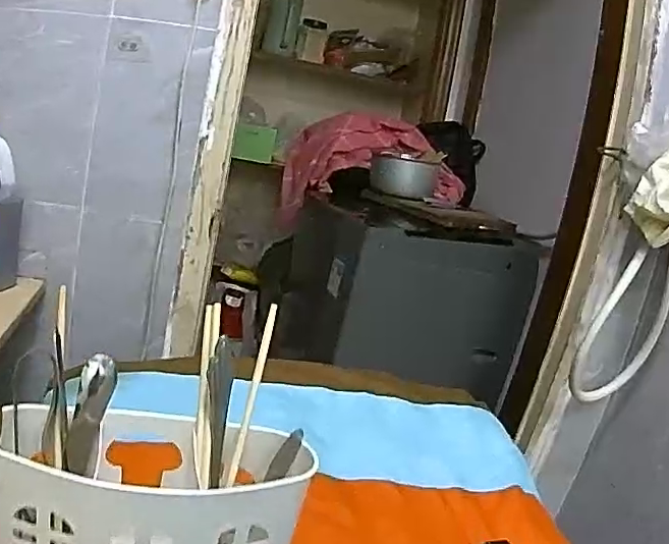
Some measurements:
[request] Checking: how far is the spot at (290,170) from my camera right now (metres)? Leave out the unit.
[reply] 2.11
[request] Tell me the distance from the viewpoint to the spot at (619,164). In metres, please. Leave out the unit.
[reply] 1.05
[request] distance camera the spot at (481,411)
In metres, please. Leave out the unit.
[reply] 0.74
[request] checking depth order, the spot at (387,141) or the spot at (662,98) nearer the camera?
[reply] spot at (662,98)
